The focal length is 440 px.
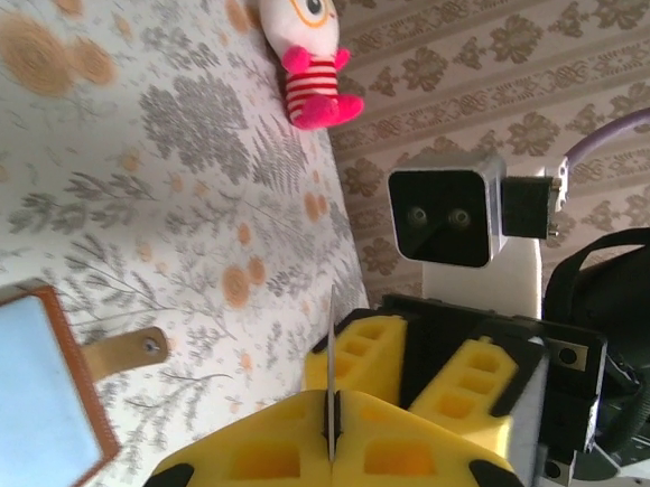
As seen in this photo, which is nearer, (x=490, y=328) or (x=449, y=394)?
(x=449, y=394)

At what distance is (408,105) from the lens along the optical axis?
2.310ft

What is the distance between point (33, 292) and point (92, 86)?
145 mm

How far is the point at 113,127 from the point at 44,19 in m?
0.070

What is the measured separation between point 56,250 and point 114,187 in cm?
6.2

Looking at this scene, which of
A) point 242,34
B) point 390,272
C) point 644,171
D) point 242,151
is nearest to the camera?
point 242,151

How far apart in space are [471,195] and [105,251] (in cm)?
22.1

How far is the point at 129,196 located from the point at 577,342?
27.3 centimetres

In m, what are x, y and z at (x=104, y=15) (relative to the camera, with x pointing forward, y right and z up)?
(0.306, -0.155, 0.160)

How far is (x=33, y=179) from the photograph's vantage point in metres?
0.236

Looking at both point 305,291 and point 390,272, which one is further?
point 390,272

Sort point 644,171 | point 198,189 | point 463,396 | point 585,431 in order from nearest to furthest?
point 463,396 → point 585,431 → point 198,189 → point 644,171

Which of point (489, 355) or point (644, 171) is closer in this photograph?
point (489, 355)

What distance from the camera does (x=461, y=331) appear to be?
0.579ft

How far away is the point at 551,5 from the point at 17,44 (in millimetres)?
649

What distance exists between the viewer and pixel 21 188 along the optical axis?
0.751 feet

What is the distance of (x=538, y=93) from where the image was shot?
635 mm

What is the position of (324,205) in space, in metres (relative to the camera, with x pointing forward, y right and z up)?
(0.623, -0.001, 0.054)

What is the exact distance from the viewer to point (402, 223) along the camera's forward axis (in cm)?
18.5

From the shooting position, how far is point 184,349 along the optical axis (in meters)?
0.317

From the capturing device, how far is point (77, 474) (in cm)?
21.7

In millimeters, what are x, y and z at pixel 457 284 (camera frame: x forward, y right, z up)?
(196, 60, -19)

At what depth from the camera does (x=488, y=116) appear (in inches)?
26.13
